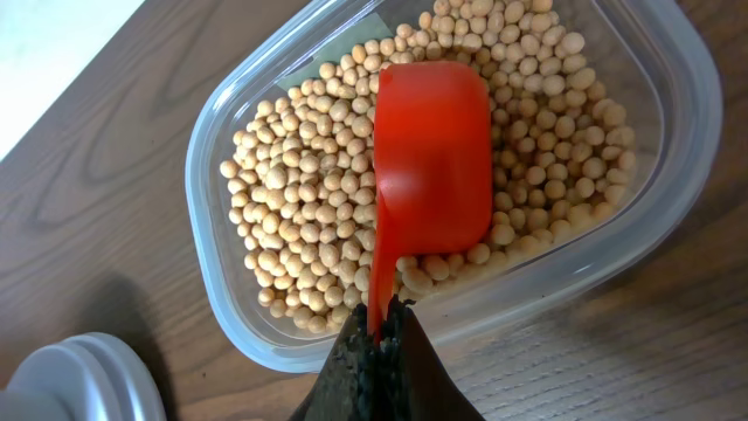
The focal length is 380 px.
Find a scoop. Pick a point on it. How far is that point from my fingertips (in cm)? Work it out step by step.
Where the fingertips would meet: pixel (369, 347), depth ≈ 9.5 cm
Scoop: pixel (433, 123), depth ≈ 10.4 cm
Forward = object depth - fingertip depth = 10.4 - 9.5 = 0.9 cm
Right of the fingertips ≈ 1.7 cm
Down from the fingertips ≈ -5.8 cm
Straight-line distance = √(forward² + right² + down²) = √(0.9² + 1.7² + (-5.8)²) = 6.1 cm
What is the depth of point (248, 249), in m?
0.149
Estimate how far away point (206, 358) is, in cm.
23.7
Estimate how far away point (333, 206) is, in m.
0.135
